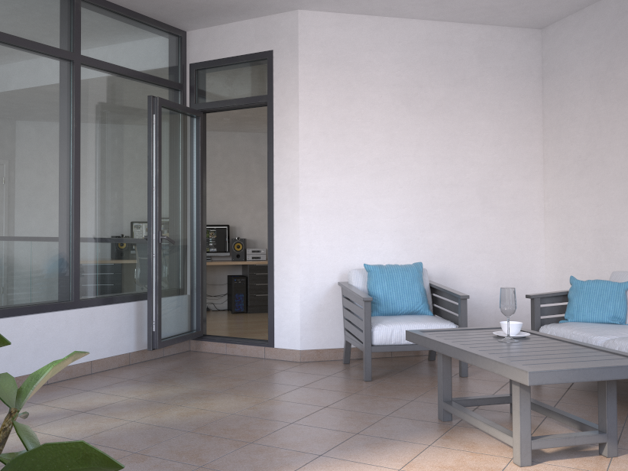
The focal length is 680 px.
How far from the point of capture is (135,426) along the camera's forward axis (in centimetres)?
374

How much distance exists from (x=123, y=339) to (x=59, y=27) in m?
2.43

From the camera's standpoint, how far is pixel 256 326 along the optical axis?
8457 millimetres

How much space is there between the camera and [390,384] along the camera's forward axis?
4758 mm

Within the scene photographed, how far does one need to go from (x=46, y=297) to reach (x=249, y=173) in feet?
18.9

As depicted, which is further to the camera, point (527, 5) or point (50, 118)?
point (527, 5)

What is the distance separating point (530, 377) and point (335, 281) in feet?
9.48

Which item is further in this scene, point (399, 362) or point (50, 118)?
point (399, 362)

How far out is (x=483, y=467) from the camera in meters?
3.08

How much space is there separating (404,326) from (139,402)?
6.24 feet

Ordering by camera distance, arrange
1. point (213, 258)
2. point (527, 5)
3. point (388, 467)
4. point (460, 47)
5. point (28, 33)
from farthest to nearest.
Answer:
1. point (213, 258)
2. point (460, 47)
3. point (527, 5)
4. point (28, 33)
5. point (388, 467)

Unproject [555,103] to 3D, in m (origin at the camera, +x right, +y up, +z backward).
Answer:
(2.13, 1.16, -5.98)

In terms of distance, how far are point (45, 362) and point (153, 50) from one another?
2745mm

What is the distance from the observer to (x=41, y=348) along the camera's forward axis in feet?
15.5

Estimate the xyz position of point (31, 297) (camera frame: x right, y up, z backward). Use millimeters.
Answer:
(-1971, -434, -4715)

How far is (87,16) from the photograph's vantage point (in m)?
5.14

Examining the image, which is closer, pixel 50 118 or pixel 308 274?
pixel 50 118

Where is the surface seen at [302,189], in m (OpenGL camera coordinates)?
(-0.10, 0.38, -5.56)

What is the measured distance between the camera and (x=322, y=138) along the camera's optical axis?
5.61 metres

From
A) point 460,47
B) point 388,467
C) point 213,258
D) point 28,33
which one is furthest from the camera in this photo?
point 213,258

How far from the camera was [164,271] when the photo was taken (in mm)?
5523

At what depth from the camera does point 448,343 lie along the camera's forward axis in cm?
356

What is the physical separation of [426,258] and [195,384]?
7.43 ft
